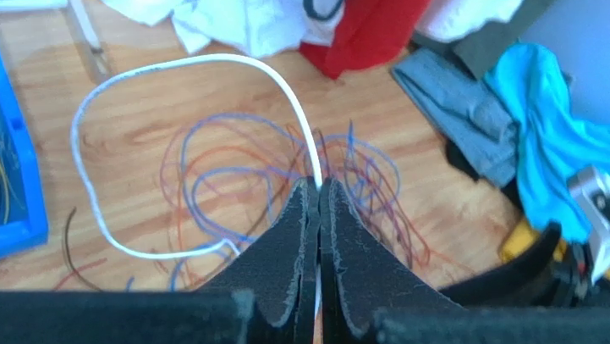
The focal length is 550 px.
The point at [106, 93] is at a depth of 57.3 cm.
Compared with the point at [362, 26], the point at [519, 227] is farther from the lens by 19.6 cm.
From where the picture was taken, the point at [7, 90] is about 41.7 cm away.
